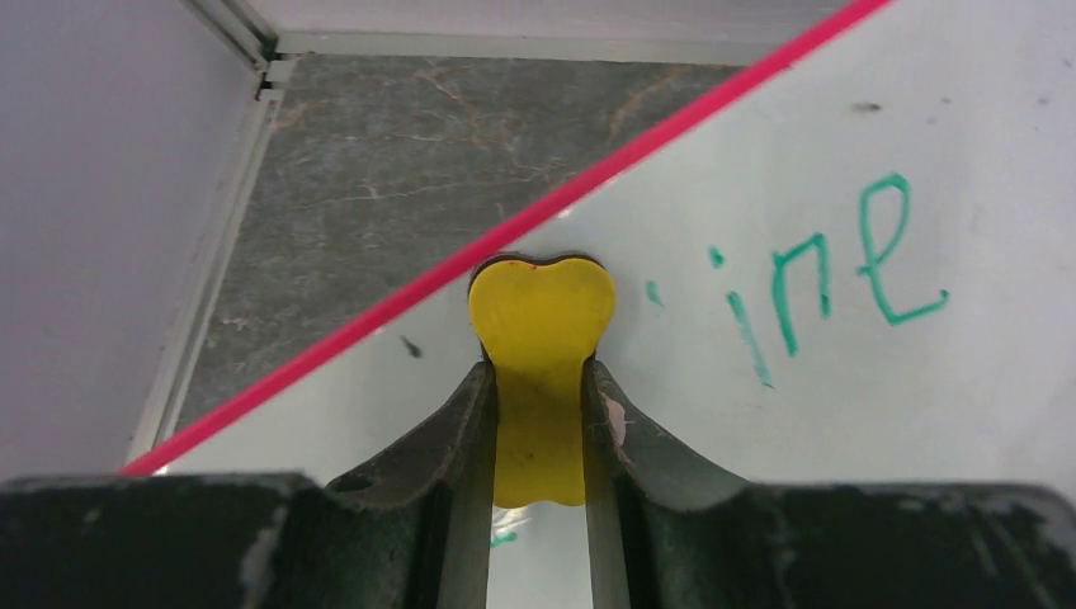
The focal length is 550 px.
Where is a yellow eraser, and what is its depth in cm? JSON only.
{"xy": [542, 368], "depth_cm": 14.0}
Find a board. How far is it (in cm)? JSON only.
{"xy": [888, 419], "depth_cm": 18.8}
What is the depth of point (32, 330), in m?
0.361
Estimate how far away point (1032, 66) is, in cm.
15.9
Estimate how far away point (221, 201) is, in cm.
45.7
